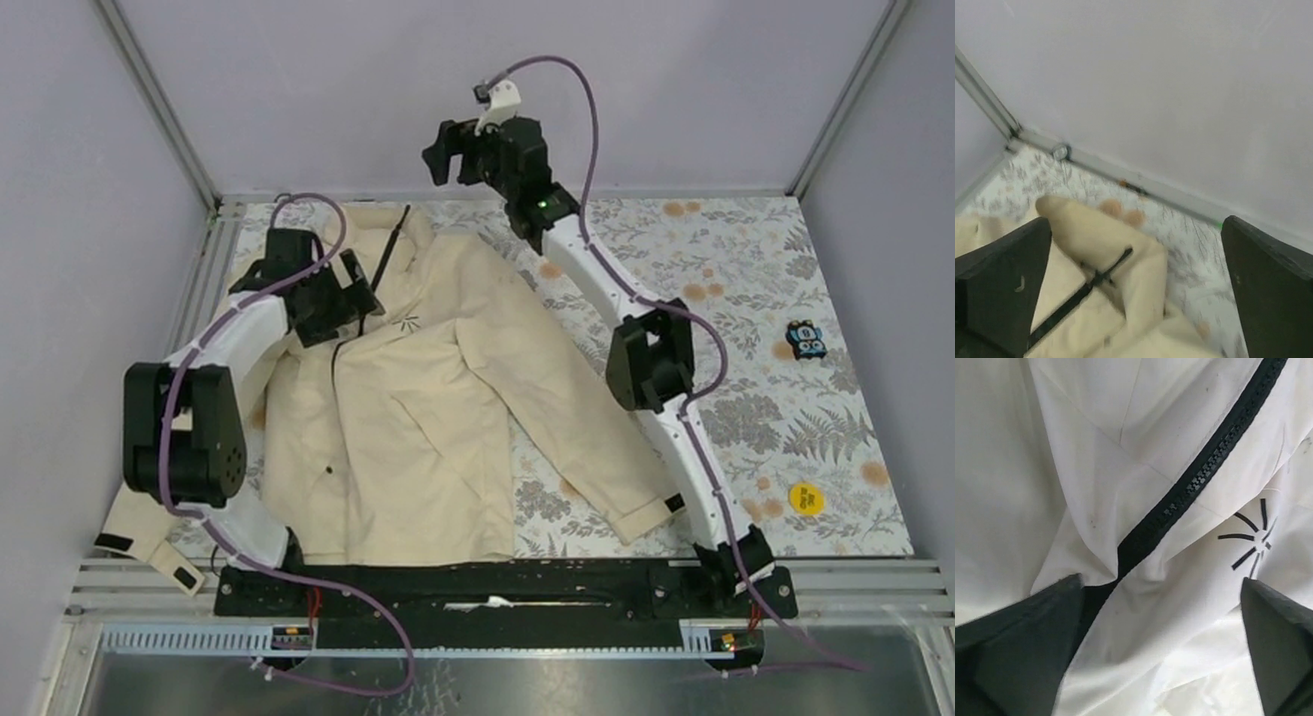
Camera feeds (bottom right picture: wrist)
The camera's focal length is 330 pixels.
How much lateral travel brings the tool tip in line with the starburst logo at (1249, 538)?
4.9 centimetres right

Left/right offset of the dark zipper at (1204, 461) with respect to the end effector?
1.8 centimetres right

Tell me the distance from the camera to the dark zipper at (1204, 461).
Roughly 13.0 centimetres

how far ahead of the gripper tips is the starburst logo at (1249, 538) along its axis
Roughly 3.8 centimetres

